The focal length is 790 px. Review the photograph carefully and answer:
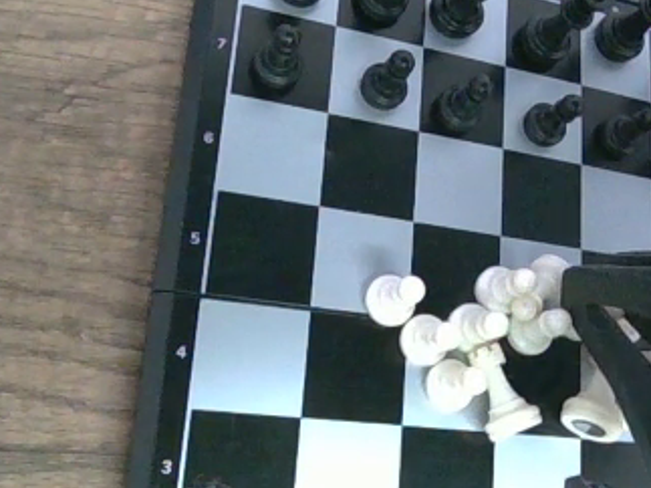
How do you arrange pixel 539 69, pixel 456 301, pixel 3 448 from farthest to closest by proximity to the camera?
1. pixel 539 69
2. pixel 456 301
3. pixel 3 448

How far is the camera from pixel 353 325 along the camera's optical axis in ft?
0.799

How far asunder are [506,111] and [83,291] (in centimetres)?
15.2

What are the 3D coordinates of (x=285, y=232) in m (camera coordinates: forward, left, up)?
(0.245, 0.012, 0.003)

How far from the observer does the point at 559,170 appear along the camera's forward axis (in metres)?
0.276

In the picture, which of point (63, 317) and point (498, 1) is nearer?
point (63, 317)

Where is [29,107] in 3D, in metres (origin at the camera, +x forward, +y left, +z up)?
(0.249, 0.090, 0.042)

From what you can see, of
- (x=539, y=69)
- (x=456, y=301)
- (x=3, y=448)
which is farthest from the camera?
(x=539, y=69)

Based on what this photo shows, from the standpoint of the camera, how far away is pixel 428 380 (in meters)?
0.243

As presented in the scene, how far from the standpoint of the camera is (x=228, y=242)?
0.239 metres

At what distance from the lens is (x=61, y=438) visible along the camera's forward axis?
231 millimetres

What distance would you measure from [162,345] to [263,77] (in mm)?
88

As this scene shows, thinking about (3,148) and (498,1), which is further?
(498,1)

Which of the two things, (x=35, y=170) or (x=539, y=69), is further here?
(x=539, y=69)

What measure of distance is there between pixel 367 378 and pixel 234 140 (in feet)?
0.274

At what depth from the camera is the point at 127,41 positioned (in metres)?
0.262

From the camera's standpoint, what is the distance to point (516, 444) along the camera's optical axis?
24.8cm

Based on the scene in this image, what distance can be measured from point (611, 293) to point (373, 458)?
0.280 ft

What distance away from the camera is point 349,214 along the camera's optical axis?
251mm

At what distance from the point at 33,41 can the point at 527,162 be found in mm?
166

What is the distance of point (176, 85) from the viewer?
0.263 meters

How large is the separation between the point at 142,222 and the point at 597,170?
15.9 centimetres

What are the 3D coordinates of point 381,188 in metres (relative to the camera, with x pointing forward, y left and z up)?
(0.256, -0.019, 0.018)
